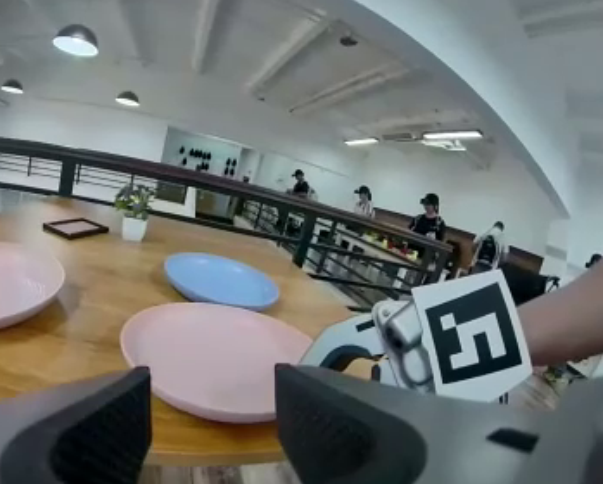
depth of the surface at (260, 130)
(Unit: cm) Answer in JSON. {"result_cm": 600.0}
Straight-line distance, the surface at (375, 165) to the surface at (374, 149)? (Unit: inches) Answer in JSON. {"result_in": 17.1}
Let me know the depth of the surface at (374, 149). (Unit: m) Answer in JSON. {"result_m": 6.727}
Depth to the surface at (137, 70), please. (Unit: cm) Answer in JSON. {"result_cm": 425.8}
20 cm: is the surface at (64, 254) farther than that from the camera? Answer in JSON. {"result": true}
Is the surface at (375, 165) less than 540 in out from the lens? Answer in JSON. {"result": true}
